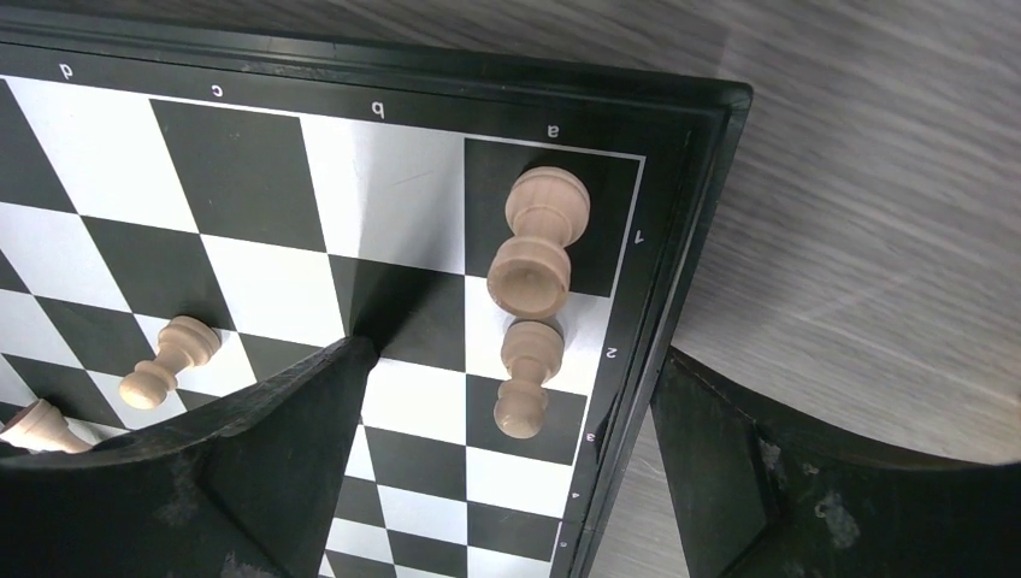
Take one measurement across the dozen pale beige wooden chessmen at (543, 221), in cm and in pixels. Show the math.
Actual size ~ 3.1 cm
Endpoints: (520, 317), (557, 169)
Size in pixels = sqrt((557 - 520)**2 + (317 - 169)**2) = 153 px
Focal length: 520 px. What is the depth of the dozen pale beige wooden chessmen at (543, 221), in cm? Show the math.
Distance = focal length * actual size / size in pixels = 520 * 3.1 / 153 = 10.5 cm
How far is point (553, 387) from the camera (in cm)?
14.6
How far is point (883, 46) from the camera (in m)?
0.098
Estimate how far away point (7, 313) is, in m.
0.173
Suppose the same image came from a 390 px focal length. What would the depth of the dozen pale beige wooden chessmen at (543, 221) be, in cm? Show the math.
Distance = focal length * actual size / size in pixels = 390 * 3.1 / 153 = 7.9 cm
